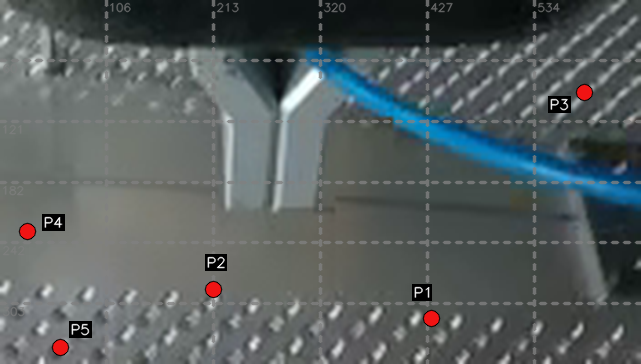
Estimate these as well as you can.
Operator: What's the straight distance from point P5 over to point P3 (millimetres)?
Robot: 339 mm
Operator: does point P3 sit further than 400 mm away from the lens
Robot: yes
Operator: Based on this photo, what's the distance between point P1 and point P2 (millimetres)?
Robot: 108 mm
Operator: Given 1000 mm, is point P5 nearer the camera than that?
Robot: yes
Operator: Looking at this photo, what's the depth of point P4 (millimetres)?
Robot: 541 mm
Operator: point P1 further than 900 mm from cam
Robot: no
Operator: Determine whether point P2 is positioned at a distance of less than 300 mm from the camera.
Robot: no
